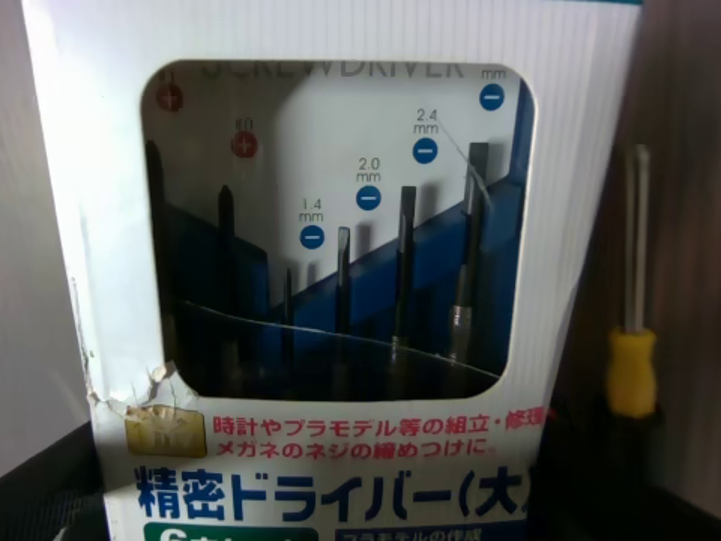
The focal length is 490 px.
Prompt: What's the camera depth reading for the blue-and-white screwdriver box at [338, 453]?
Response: 3.0 inches

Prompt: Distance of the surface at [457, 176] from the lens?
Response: 2.9 inches

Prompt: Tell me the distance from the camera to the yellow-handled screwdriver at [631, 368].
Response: 5.5 inches

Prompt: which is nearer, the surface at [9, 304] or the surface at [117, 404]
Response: the surface at [117, 404]

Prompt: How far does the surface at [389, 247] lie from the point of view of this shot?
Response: 3.1 inches

